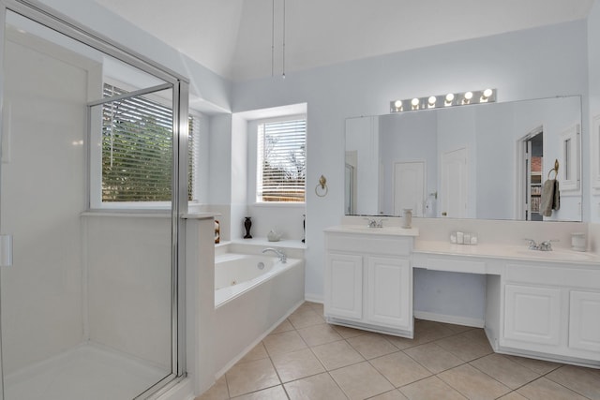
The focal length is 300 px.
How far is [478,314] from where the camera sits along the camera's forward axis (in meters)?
2.78

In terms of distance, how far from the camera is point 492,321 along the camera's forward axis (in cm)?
245

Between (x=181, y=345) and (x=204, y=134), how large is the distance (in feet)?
9.25

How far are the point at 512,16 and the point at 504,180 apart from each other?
1.40 m

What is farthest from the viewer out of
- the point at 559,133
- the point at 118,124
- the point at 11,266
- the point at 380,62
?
the point at 380,62

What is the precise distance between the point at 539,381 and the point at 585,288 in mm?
691

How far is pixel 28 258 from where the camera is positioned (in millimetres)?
1822

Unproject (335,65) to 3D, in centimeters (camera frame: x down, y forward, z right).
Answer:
(-147, 327, 38)

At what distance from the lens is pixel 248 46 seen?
3.43 meters

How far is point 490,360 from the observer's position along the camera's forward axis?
2207 mm

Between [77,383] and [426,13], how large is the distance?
383 cm

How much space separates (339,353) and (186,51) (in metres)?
3.16

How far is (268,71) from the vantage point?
11.7ft

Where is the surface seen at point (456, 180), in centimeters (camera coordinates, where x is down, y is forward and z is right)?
(-18, 278, 145)

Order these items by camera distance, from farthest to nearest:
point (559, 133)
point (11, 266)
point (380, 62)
point (380, 62)
point (559, 133)
point (11, 266)

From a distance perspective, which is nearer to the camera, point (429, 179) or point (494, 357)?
point (494, 357)

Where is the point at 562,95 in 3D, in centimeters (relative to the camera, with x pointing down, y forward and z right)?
(-87, 248, 217)

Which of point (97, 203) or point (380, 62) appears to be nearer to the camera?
point (97, 203)

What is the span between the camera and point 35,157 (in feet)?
6.11

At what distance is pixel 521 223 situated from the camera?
259 centimetres

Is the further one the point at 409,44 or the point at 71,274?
the point at 409,44

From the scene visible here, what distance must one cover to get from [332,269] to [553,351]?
165 cm

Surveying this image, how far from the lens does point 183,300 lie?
1.83 m
